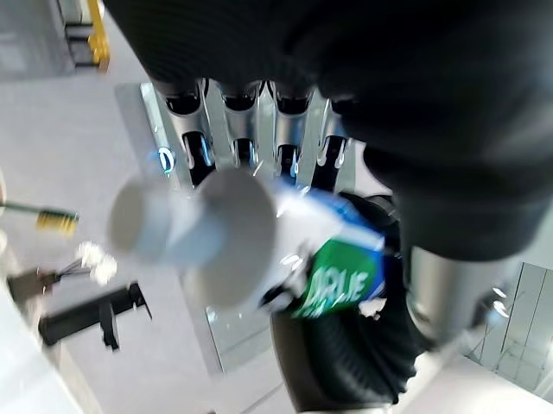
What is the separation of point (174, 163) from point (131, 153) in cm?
8.2

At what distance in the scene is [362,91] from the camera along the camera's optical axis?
0.06m

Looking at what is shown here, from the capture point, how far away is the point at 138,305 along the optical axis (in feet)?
1.79

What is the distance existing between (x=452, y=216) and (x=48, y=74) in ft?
2.05

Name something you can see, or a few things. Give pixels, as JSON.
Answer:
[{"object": "white cap", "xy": [217, 235]}]

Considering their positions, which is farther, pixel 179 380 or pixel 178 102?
pixel 179 380

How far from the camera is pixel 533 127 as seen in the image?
5.1 centimetres

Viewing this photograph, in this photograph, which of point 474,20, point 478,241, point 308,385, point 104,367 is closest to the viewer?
point 474,20

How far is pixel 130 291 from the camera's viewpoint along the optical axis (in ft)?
1.79

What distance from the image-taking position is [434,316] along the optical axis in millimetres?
121

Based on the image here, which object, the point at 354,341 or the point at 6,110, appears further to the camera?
the point at 6,110

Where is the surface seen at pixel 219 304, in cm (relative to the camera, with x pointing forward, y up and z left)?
(10.2, -3.0, 2.3)

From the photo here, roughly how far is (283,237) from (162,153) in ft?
1.84

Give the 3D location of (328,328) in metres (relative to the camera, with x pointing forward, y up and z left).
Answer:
(0.156, -0.061, -0.028)

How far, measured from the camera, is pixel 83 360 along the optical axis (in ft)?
1.91

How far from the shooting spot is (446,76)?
0.158 ft

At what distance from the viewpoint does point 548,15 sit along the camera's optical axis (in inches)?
1.37

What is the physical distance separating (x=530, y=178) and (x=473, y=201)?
1.2 centimetres
